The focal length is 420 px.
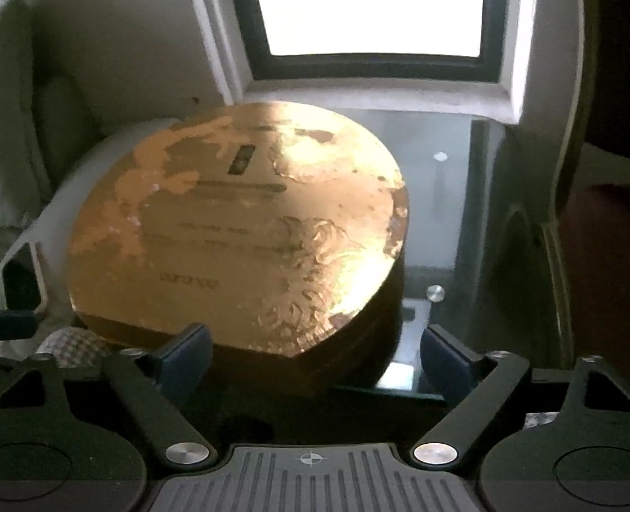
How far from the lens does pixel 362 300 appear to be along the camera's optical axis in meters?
0.323

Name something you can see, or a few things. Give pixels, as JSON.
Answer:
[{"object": "glass table", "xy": [443, 229]}]

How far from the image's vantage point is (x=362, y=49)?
0.731 m

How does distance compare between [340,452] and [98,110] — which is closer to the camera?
[340,452]

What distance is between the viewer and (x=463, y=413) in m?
0.073

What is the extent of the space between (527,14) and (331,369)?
1.865ft

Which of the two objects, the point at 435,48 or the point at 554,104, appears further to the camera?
the point at 435,48

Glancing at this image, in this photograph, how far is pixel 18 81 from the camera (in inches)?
24.96

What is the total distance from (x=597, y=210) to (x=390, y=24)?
0.480 meters

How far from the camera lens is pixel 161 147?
0.484 m

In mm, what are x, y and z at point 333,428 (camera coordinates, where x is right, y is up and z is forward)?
(17, -162, 376)

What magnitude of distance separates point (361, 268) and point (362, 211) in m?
0.063

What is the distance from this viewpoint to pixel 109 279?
0.374 meters

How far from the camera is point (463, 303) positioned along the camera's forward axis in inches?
17.27

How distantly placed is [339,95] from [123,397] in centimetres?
72.9

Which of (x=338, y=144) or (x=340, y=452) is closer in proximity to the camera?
(x=340, y=452)

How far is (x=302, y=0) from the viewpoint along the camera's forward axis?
67.9 centimetres

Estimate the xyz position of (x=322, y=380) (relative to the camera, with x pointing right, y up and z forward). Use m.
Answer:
(0.007, -0.104, 0.346)
